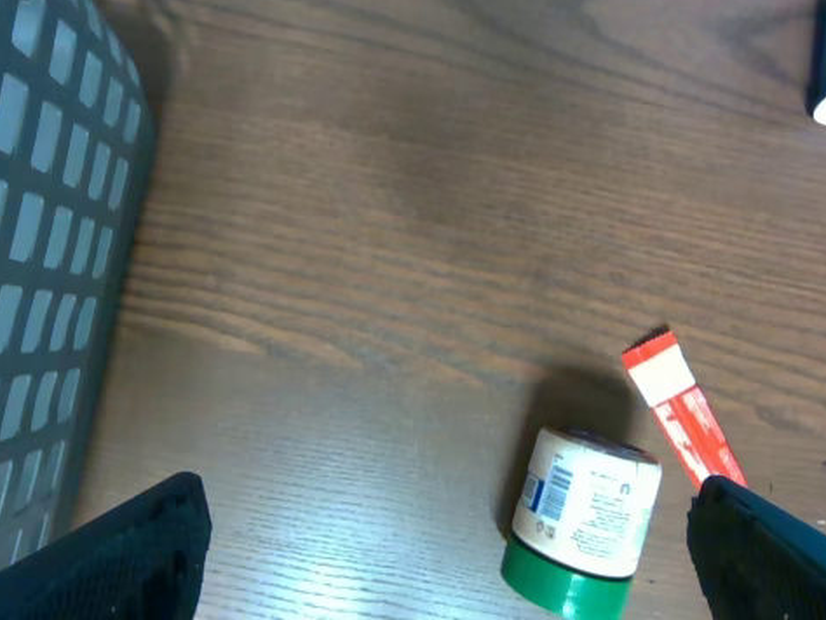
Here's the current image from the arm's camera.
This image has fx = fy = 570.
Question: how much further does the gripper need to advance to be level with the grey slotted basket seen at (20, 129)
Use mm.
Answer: It's 139 millimetres.

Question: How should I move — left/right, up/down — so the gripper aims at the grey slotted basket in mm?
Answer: About 153 millimetres left and 41 millimetres up.

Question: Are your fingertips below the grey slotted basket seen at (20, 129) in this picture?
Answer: Yes.

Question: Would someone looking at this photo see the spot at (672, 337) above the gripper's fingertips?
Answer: Yes.

